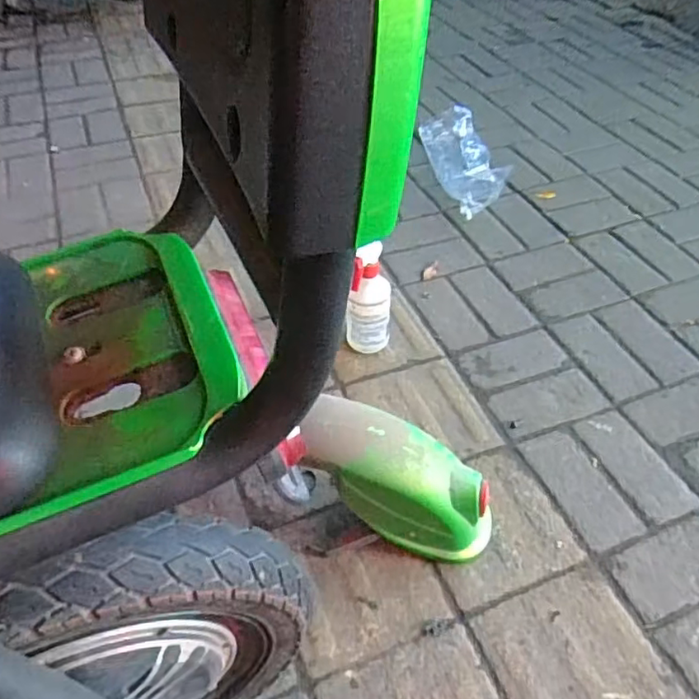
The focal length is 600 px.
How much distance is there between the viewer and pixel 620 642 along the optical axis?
725mm

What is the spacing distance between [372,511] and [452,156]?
105.9 cm

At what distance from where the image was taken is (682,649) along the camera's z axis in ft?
2.361

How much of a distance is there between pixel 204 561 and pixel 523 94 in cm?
176.4

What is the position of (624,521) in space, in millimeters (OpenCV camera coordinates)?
(379, 237, 832)

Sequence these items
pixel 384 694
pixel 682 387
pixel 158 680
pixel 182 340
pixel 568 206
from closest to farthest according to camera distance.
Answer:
1. pixel 182 340
2. pixel 158 680
3. pixel 384 694
4. pixel 682 387
5. pixel 568 206

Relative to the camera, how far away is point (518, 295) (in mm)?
1165

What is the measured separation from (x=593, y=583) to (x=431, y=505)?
0.263 metres

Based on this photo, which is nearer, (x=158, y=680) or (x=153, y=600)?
(x=153, y=600)

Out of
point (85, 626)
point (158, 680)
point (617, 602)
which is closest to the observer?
point (85, 626)

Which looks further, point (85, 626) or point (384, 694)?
point (384, 694)

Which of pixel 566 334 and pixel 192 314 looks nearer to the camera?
pixel 192 314

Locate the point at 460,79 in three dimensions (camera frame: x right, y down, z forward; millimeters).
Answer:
(349, -849, 1899)

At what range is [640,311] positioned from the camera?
1.138m

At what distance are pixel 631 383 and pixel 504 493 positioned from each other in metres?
0.331

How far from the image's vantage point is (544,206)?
4.475 feet

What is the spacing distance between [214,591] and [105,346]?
0.709 feet

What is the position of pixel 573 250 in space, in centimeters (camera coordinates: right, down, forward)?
(46.3, -20.4, 124.9)

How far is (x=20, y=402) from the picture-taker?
0.222 meters

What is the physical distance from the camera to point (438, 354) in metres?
1.044

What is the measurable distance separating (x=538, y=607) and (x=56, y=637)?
0.589 m

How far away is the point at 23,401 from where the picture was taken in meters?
0.223

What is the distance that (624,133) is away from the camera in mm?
1672
